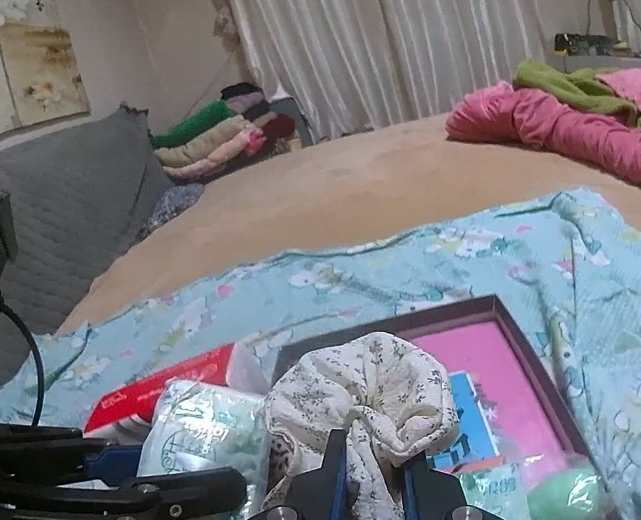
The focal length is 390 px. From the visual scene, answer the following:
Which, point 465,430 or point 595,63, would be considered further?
point 595,63

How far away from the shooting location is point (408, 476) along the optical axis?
84 millimetres

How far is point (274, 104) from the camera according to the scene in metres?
2.529

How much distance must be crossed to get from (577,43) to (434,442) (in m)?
3.355

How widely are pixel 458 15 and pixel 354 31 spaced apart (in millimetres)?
764

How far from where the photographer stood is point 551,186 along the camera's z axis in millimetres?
619

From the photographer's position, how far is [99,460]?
132 millimetres

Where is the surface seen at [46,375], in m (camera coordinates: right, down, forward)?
(-0.534, 0.179, 0.585)

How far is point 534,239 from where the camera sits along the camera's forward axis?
1.562ft

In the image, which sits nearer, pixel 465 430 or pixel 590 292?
pixel 465 430

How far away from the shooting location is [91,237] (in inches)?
45.69

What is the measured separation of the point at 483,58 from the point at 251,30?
1.666 meters

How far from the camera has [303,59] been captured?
250.5cm

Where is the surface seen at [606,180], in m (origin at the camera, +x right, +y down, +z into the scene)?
(0.523, -0.182, 0.584)

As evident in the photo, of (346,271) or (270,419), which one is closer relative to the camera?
(270,419)

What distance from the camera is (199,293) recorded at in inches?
25.94

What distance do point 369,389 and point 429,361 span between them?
0.024 meters

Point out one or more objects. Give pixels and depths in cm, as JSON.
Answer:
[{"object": "tan round bed", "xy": [386, 187], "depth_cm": 85.2}, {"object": "floral scrunchie", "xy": [367, 395], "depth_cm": 13.0}, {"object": "tray", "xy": [544, 381], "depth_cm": 24.2}]
